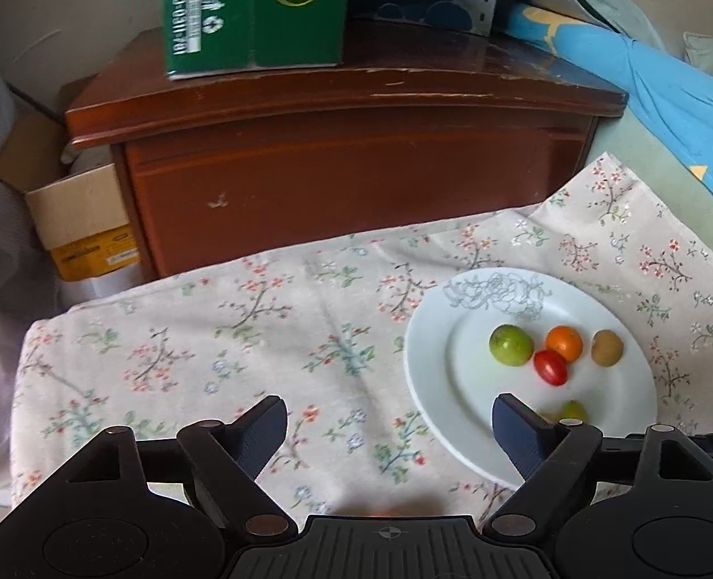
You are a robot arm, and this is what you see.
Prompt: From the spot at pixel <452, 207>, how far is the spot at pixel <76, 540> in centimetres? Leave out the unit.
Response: 38.7

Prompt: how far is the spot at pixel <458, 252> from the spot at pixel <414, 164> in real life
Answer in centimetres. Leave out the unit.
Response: 9.4

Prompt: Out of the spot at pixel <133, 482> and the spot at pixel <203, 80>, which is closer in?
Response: spot at pixel <133, 482>

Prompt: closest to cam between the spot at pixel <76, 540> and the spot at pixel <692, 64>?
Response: spot at pixel <76, 540>

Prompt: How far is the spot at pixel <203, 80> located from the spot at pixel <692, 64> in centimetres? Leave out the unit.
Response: 107.8

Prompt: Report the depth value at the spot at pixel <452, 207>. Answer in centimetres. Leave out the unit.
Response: 38.9

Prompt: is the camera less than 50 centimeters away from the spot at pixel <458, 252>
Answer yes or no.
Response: yes

